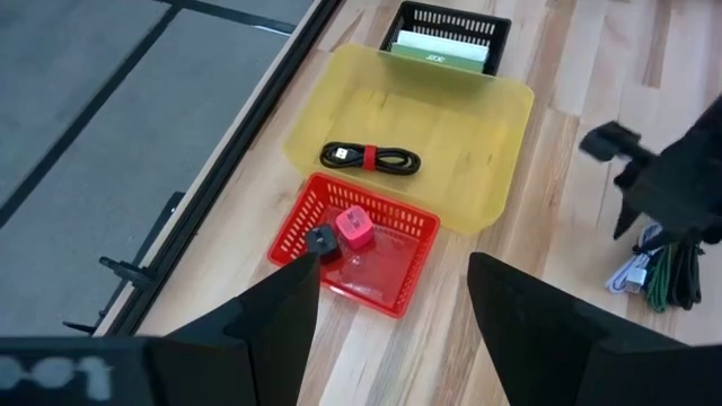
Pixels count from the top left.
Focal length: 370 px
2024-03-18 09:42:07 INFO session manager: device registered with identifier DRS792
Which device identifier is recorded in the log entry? The identifier is DRS792.
How far is the yellow tray at (474,113) from where the picture was taken? Approximately 49.7 cm
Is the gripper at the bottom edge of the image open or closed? The gripper is open.
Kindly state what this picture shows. The picture shows a robotic gripper's view of a wooden table with several coloured containers, small cubes and bundled cables.
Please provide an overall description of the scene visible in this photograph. A wooden work surface holds a red basket containing a pink cube and a dark cube, a translucent yellow tray with a coiled black cable, and a black basket containing a green and white item. Bundled white, green and black cables lie on the right beside a dark mechanical gripper. Two dark gripper fingers extend from the bottom edge, and a grey floor is visible to the left.
